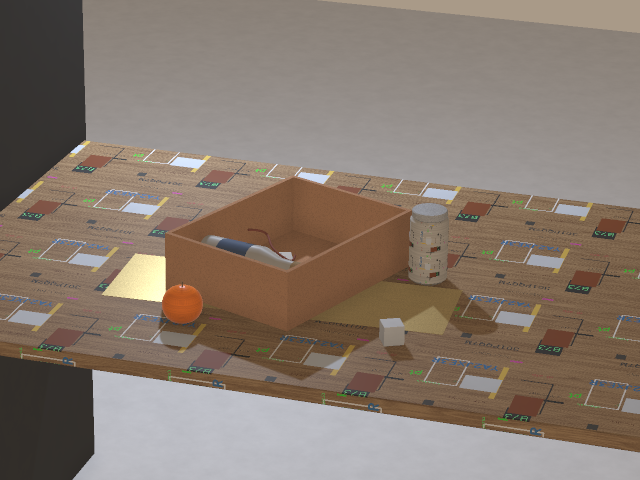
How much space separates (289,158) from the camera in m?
7.273

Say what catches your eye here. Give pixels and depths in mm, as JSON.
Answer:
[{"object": "cube", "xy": [391, 332], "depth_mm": 4058}]

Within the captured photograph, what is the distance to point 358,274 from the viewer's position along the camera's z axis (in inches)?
168.07

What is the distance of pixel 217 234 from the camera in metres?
4.362

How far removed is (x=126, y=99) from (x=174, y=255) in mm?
3610

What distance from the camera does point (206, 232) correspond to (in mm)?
4332

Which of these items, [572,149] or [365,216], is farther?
[572,149]

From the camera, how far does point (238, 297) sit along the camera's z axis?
417.1 cm

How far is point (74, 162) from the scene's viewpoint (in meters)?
4.920

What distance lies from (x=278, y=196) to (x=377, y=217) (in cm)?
22.0

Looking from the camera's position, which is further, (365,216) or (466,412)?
(365,216)

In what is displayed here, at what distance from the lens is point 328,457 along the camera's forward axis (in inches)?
211.66

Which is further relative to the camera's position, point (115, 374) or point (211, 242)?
point (115, 374)

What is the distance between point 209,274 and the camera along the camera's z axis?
4.200 m

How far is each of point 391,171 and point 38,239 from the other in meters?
2.796

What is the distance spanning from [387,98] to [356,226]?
3423 millimetres

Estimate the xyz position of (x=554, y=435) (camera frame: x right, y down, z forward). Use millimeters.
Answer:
(404, 337, 3798)

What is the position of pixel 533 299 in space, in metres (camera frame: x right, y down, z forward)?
(0.414, 0.115, 4.273)
